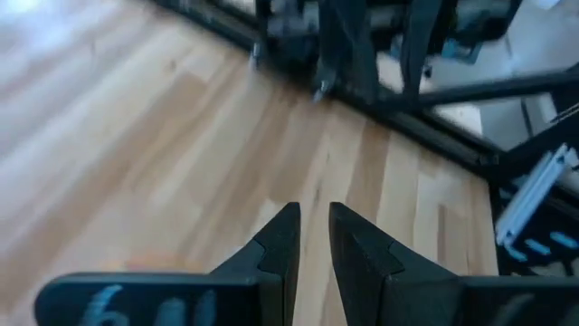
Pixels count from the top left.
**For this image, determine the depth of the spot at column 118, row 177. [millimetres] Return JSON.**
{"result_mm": 280}

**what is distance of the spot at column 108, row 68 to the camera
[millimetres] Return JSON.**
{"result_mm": 339}

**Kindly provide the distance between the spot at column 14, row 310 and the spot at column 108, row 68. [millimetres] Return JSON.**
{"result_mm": 254}

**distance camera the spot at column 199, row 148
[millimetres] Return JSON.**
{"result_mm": 327}

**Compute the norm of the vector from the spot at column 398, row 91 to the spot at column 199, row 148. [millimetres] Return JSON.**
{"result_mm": 295}

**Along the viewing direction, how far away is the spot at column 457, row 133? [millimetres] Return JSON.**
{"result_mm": 481}

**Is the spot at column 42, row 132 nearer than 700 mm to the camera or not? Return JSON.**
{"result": true}

